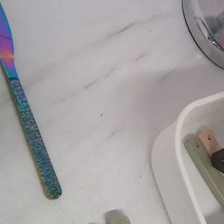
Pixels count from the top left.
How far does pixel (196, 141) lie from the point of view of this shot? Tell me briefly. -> Maybe 0.334 meters.
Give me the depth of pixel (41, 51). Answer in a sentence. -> It's about 0.289 meters away.
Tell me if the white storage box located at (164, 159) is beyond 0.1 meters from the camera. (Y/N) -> Y
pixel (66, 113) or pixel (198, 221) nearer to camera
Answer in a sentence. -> That's pixel (198, 221).
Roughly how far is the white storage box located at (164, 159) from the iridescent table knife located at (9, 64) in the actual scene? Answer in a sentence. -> My estimate is 0.162 meters.
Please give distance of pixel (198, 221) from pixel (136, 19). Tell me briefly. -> ~0.240 meters
